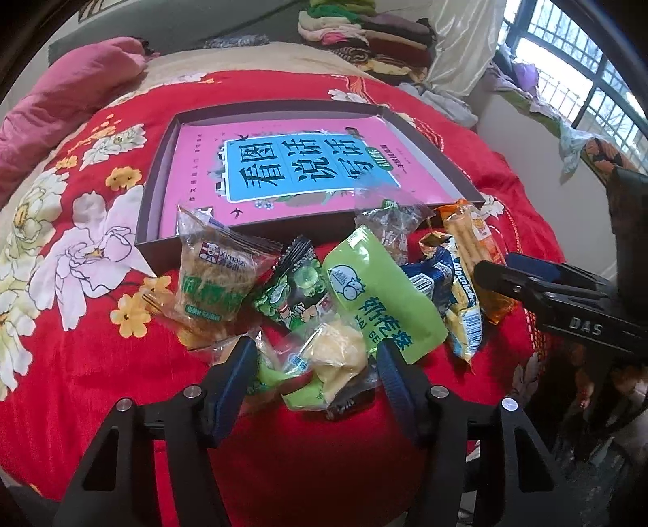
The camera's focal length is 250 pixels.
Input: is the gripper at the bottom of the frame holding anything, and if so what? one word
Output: nothing
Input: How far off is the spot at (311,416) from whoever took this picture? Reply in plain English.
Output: Somewhere near 4.9 in.
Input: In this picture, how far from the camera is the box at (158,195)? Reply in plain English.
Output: About 6.7 in.
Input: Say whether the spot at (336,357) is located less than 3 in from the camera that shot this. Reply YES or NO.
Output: NO
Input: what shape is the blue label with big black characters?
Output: roughly rectangular
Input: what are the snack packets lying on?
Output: red floral bedding
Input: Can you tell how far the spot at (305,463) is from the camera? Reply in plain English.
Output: That's 4.3 in.
